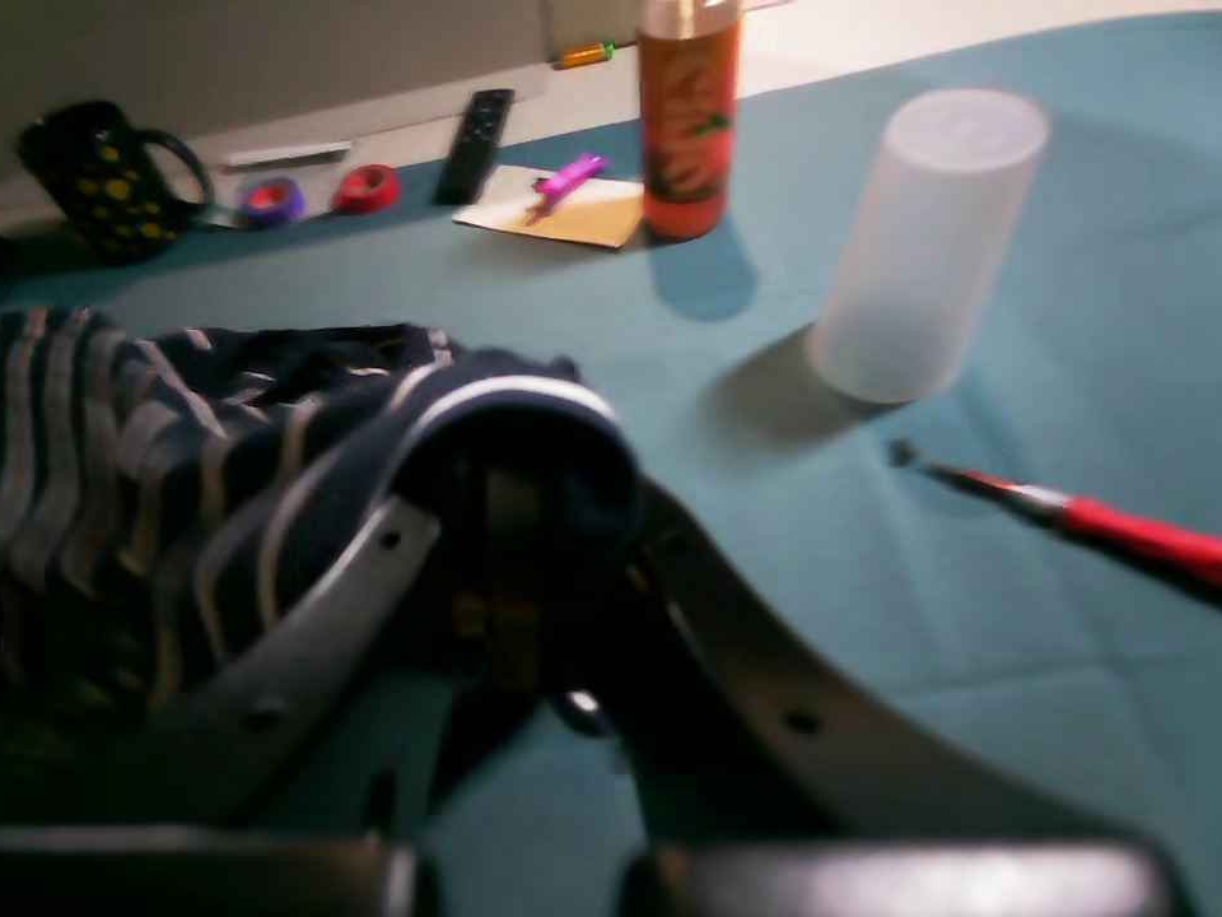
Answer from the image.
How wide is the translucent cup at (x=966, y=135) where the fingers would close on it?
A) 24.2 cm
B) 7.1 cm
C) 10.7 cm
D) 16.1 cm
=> B
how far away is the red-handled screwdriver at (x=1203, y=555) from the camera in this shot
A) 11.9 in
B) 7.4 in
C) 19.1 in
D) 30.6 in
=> A
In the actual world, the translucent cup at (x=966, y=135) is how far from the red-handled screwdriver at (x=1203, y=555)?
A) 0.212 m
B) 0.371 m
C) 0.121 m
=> A
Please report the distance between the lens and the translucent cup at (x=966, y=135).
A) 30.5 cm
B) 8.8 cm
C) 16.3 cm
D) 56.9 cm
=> A
